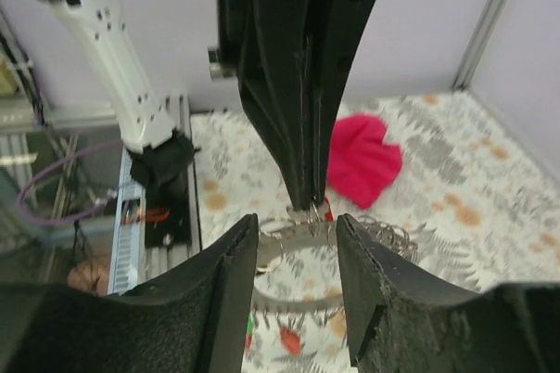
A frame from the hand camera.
> Does the end effector need a leftward or rightward shift to align with the red-tagged key near (290, 339)?
left
> How far back from the lens is the red-tagged key near (290, 339)? Report lengths in cm.
48.4 cm
